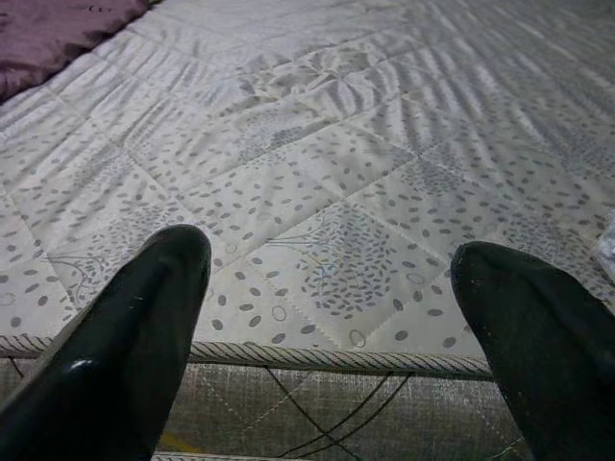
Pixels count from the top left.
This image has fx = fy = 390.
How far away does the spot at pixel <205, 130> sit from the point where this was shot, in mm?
Its depth is about 408 mm.
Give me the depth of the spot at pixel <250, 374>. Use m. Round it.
The spot at pixel <250, 374> sits about 0.22 m away.
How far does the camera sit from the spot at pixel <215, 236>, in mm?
It's about 288 mm away.
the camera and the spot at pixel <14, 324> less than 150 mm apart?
no
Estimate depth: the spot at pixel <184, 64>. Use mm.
Maybe 554 mm.
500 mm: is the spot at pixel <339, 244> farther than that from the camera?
no
